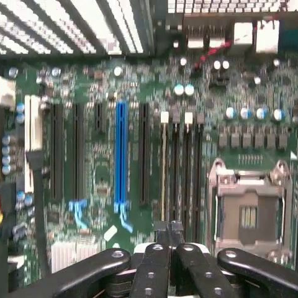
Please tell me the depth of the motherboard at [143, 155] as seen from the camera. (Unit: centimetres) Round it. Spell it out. Twenty-two centimetres
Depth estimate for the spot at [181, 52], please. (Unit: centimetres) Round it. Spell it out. Twenty-two centimetres
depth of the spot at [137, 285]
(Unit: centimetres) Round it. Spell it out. Eight centimetres
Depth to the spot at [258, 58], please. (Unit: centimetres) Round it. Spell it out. Twenty centimetres
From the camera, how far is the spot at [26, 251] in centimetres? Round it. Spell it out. Twenty-four centimetres
